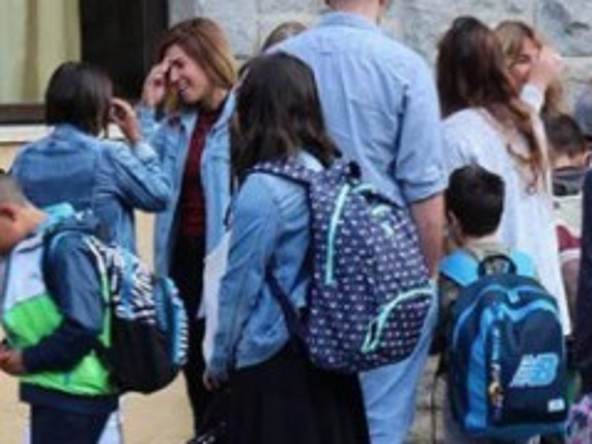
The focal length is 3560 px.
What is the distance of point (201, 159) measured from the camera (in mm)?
11705

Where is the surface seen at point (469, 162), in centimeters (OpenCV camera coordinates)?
(56, -19, 1139)

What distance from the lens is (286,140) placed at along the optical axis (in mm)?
9468

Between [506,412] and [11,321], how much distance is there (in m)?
1.69

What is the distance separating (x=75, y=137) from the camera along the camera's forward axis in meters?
11.3

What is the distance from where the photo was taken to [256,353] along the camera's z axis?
30.9 ft

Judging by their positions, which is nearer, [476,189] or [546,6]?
[476,189]

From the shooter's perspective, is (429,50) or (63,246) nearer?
(63,246)

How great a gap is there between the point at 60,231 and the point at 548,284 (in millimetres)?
2167

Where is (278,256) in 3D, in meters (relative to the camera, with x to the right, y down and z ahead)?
(-0.05, 0.09, 9.37)

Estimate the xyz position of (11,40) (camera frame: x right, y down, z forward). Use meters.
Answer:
(-1.20, -0.76, 15.03)

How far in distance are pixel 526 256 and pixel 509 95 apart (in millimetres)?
567

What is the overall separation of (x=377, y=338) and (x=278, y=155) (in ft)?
1.86

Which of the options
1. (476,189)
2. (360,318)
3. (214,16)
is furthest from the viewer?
(214,16)

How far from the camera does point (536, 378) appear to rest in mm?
10869

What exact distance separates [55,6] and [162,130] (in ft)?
10.5

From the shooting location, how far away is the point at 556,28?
15.0 m

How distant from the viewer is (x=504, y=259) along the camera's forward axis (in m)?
11.1

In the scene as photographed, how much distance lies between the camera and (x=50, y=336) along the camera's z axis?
995 cm

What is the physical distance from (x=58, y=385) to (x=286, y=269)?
101 centimetres

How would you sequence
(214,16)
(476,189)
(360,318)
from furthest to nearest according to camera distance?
(214,16)
(476,189)
(360,318)

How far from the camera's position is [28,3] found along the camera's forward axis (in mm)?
15071
